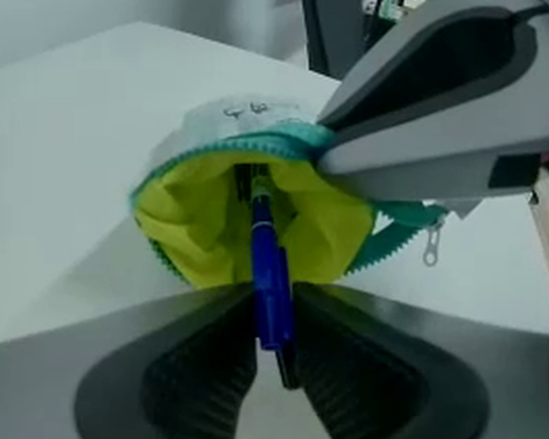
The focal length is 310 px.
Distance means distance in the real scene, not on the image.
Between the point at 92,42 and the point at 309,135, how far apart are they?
428 mm

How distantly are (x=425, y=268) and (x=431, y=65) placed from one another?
141mm

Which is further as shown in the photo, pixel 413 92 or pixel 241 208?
pixel 241 208

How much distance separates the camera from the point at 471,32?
9.3 cm

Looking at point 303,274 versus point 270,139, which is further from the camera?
point 303,274

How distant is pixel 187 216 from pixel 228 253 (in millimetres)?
26

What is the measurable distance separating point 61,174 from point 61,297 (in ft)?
0.33

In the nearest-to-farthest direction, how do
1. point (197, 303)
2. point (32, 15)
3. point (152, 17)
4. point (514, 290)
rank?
point (197, 303)
point (514, 290)
point (32, 15)
point (152, 17)

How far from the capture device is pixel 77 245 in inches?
6.86

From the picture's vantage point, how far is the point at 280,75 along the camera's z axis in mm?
367

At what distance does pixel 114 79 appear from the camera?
30.4cm

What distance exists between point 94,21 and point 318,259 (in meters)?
0.58

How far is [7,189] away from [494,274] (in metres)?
0.35

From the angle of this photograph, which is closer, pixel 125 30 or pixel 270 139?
pixel 270 139

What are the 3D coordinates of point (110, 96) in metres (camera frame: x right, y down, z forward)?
(-0.170, -0.119, 0.281)

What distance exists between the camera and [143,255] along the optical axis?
180mm

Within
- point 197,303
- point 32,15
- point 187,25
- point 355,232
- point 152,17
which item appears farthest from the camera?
point 187,25

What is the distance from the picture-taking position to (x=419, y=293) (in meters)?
0.19

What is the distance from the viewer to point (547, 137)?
2.57 inches

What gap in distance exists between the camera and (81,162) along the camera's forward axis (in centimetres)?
21.7

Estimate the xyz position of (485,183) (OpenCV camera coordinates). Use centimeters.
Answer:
(6.5, -0.8, 8.6)

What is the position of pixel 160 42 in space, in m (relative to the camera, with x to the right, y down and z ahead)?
(-0.172, -0.253, 0.392)

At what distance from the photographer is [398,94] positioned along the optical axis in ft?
0.39
